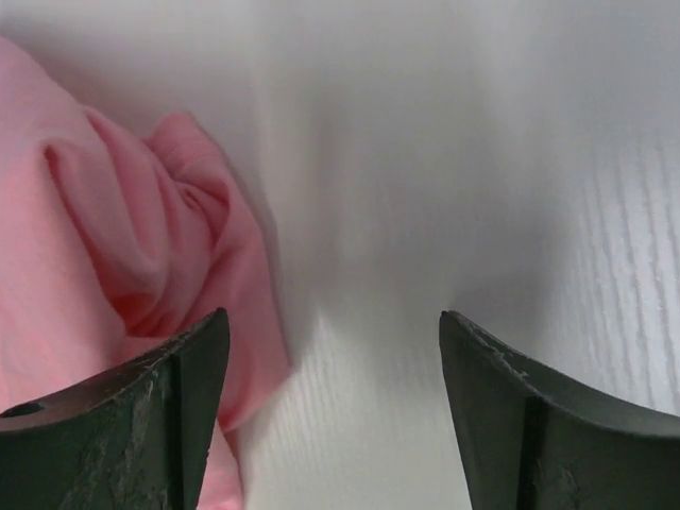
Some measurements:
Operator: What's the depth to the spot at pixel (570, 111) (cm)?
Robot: 13.0 cm
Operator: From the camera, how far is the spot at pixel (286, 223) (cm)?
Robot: 16.7 cm
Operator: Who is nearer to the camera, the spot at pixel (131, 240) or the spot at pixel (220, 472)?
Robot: The spot at pixel (131, 240)
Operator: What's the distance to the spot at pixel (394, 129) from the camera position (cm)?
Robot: 14.9 cm
